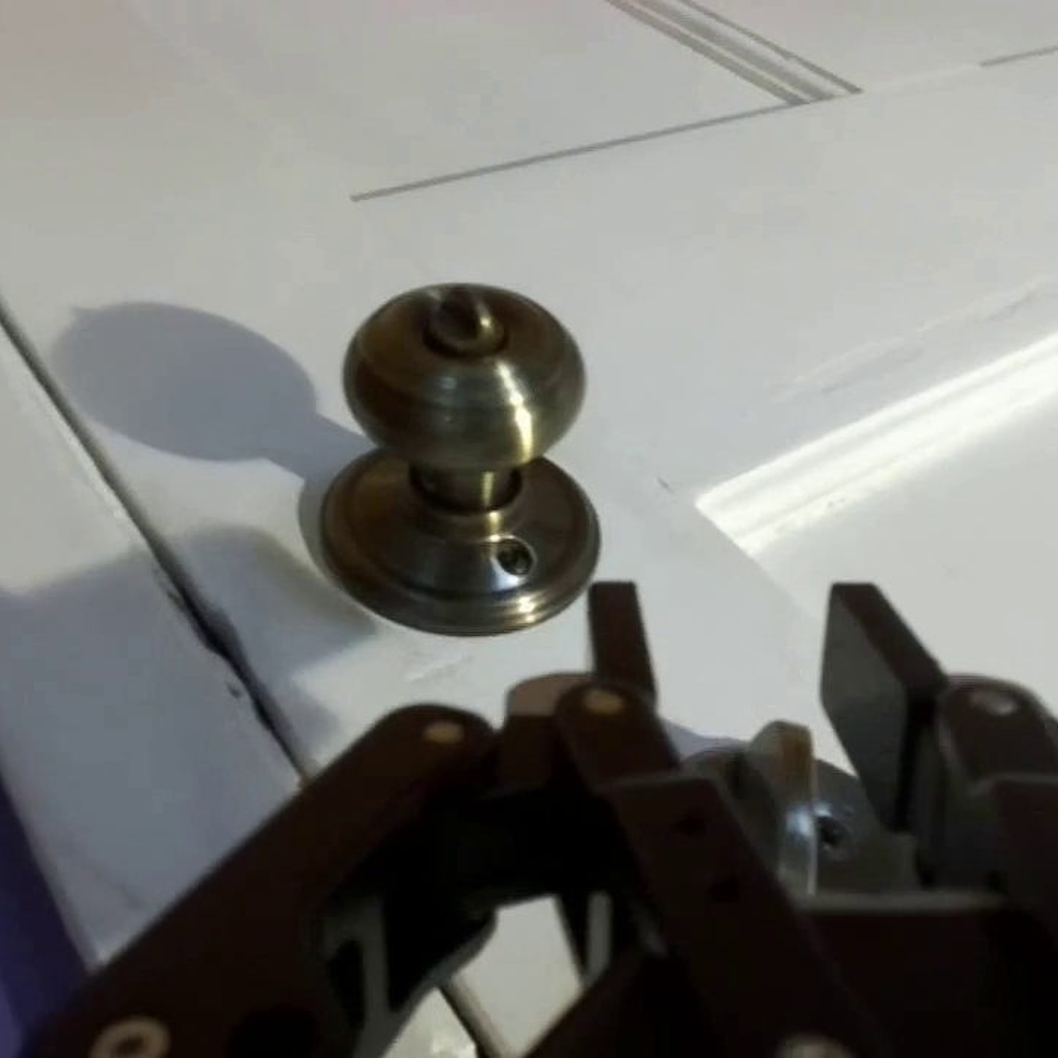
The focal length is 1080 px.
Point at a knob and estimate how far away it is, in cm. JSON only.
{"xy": [459, 523], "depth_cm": 25.1}
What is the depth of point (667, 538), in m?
0.279
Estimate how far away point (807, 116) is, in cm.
49.8
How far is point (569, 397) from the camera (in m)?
0.235
